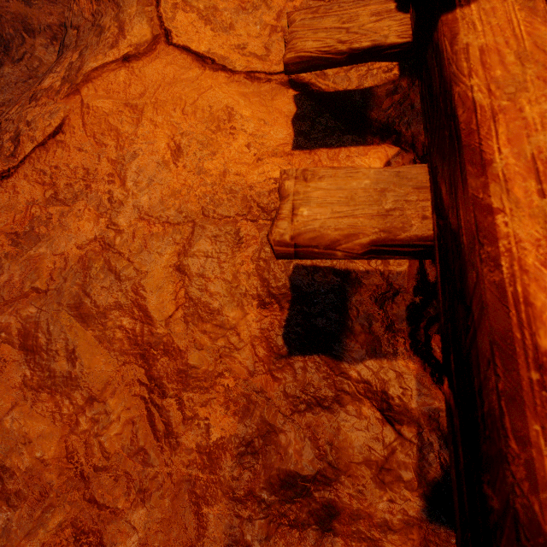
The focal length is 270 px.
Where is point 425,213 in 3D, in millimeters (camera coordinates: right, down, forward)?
(353, -140, 636)

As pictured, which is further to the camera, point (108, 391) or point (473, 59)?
point (108, 391)

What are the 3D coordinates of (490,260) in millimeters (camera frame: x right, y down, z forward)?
(341, -21, 431)

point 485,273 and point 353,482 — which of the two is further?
point 353,482

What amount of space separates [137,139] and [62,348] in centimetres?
100

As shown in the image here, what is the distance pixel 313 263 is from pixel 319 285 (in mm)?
93

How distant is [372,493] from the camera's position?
919mm

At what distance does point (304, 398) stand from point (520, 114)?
3.15ft

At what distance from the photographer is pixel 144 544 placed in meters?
0.93

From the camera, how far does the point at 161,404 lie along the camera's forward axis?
105 centimetres

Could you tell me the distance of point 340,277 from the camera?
42.1 inches

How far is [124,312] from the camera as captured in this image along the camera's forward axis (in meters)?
1.13

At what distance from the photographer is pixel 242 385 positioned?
104 centimetres

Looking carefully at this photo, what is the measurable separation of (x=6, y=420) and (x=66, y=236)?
2.49 feet

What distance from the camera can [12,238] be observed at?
1278 mm

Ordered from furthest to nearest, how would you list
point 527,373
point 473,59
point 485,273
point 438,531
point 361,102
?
point 361,102, point 438,531, point 473,59, point 485,273, point 527,373

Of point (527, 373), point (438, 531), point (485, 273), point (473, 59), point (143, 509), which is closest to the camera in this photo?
point (527, 373)

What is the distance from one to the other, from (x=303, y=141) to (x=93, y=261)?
106 centimetres

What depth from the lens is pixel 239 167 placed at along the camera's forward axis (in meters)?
1.19

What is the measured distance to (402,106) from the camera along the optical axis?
1.13 metres

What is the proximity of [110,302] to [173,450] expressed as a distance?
2.07 ft

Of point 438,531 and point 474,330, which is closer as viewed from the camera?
point 474,330

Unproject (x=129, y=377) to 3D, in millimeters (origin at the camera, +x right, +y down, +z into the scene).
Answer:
(-570, 411, 1083)
